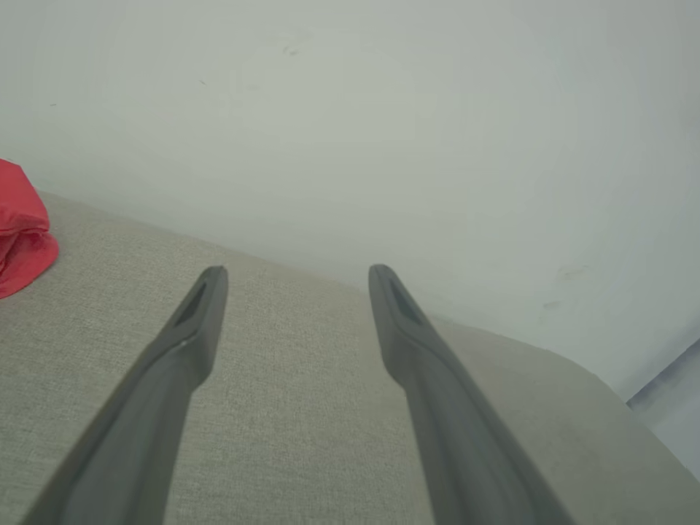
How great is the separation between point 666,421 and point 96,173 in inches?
65.32

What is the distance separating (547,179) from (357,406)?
0.60 metres

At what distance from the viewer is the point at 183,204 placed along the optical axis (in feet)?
1.94

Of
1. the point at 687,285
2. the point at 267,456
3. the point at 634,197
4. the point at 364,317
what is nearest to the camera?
the point at 267,456

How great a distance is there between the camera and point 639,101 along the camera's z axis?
0.65 metres

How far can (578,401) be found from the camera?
0.53 metres

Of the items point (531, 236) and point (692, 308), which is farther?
point (692, 308)

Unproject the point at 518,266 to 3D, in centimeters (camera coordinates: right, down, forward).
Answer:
(35.5, 0.8, 79.1)

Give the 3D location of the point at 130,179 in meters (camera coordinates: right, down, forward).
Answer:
(-0.370, -0.140, 0.553)

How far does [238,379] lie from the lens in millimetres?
275

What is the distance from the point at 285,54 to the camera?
1.673 feet

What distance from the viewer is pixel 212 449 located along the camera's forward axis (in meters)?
0.22

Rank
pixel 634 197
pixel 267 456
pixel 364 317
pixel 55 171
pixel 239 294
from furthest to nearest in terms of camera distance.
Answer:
pixel 634 197 → pixel 55 171 → pixel 364 317 → pixel 239 294 → pixel 267 456

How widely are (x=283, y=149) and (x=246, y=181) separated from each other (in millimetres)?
85

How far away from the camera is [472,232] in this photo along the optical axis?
727 mm

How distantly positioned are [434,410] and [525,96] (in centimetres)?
68.4

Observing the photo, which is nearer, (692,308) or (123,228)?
(123,228)

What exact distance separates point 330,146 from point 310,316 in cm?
32.2

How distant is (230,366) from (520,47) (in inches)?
24.98

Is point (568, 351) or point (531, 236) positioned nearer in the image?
point (531, 236)

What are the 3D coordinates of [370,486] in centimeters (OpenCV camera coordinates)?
(1.4, 16.1, 25.8)

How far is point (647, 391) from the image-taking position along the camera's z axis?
3.887 ft

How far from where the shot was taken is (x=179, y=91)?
50.5 centimetres
